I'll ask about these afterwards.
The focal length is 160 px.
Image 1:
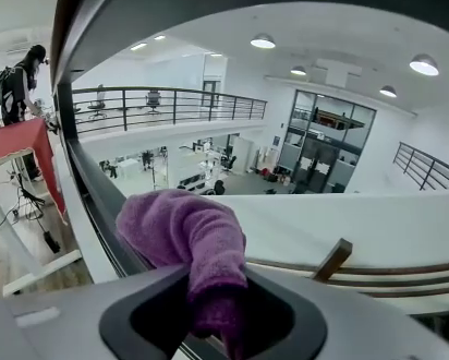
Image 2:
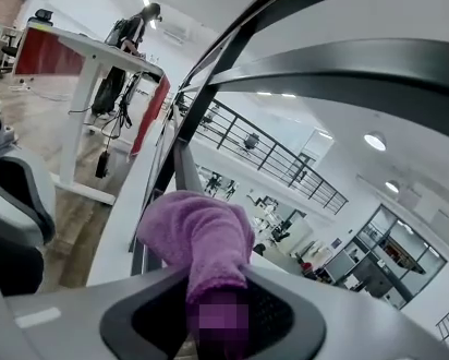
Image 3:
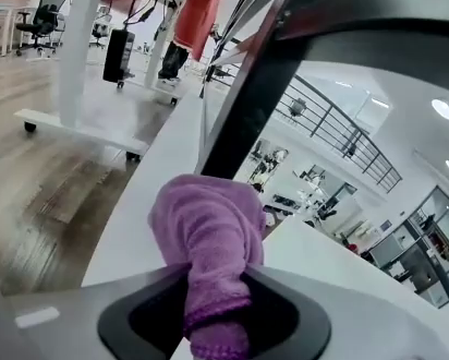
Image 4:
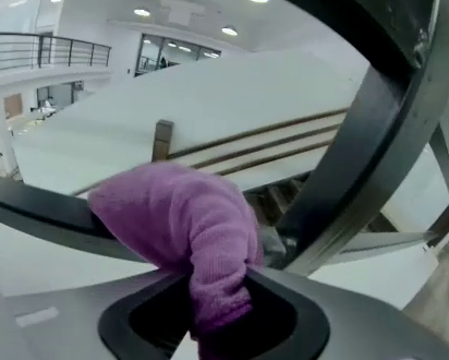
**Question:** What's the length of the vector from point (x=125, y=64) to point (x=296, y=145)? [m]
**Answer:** About 7.68 m

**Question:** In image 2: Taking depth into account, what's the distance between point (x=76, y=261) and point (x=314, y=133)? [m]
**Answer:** About 6.95 m

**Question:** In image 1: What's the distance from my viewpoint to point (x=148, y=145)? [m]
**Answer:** About 3.38 m

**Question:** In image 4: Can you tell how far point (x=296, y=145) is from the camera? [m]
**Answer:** About 1.67 m

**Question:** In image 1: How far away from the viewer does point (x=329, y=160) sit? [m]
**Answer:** About 6.63 m

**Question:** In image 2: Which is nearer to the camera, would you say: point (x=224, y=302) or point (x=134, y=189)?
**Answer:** Point (x=224, y=302)

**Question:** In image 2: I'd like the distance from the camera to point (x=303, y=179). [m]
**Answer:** About 5.12 m

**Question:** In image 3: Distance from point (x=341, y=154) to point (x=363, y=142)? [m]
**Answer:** About 0.81 m

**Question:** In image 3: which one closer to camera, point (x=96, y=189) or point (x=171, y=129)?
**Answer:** Point (x=96, y=189)

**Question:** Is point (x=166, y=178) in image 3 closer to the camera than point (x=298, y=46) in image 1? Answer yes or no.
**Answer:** Yes

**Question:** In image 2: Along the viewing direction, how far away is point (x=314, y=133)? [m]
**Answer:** About 5.74 m

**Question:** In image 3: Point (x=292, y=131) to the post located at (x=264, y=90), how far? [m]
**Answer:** About 3.27 m

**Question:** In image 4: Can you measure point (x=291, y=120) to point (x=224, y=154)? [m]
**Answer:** About 0.75 m

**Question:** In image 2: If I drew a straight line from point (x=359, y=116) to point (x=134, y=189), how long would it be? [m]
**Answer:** About 5.53 m

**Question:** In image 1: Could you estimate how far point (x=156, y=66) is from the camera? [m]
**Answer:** About 6.33 m

